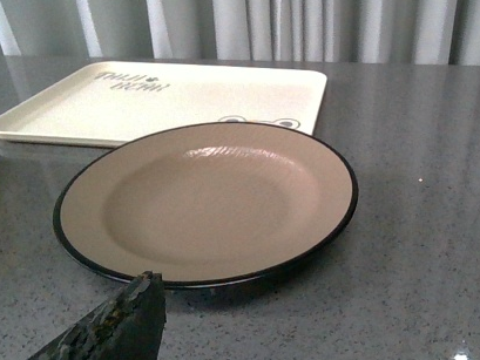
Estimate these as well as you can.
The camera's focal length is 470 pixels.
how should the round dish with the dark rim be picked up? grip it by the rim and keep it level so it doesn't slip.
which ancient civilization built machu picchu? the inca
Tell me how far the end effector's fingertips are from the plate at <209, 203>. 30.6cm
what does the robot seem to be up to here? it looks like it's handling tableware, maybe about to move the plate, though the exact task isn't clear.
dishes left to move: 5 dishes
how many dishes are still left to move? there are 5 dishes left to move.
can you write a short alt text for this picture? a round tan plate with a black rim sits on a speckled grey surface in front of a cream tray.
